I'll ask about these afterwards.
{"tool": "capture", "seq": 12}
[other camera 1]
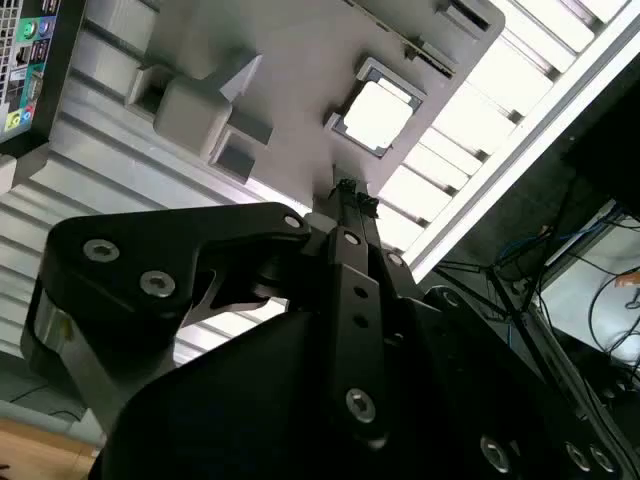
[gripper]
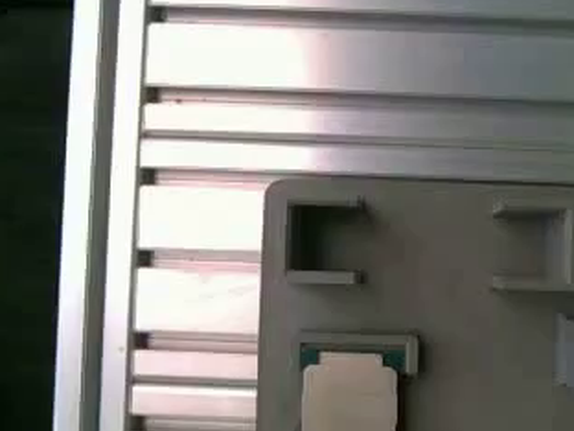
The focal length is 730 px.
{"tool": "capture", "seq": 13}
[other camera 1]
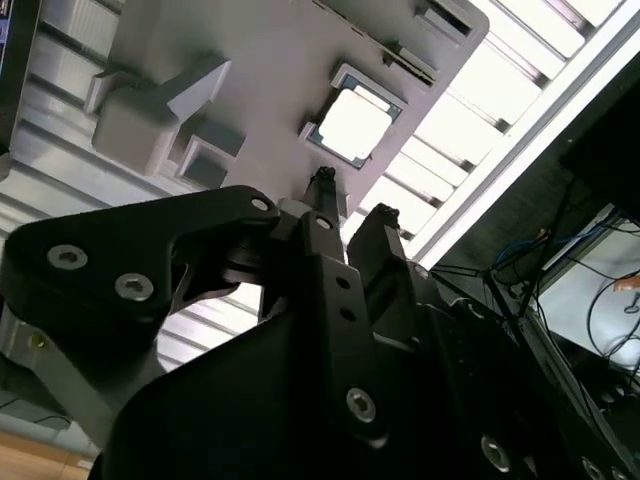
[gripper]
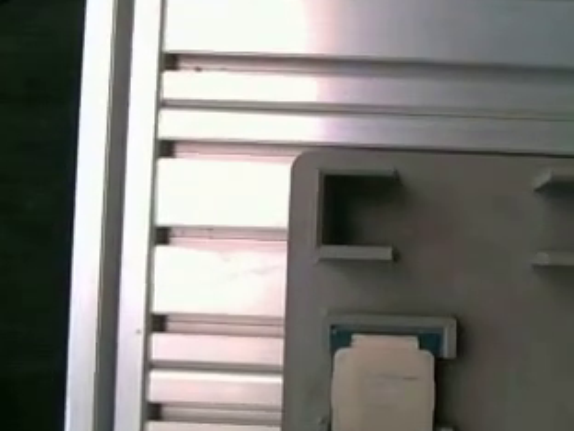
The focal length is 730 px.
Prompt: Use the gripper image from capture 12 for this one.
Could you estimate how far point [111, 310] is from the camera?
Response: Close to 36.9 cm.

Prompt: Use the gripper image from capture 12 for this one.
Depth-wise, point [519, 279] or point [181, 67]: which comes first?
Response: Closer: point [519, 279]

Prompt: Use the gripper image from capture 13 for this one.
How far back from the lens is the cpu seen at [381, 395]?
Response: It's about 30.4 cm away.

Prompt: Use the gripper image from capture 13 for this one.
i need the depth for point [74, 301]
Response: It's about 35.0 cm away.

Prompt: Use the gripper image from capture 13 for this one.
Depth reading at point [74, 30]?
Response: 127.2 cm.

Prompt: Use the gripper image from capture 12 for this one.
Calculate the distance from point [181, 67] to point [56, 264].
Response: Around 97.4 cm, point to point.

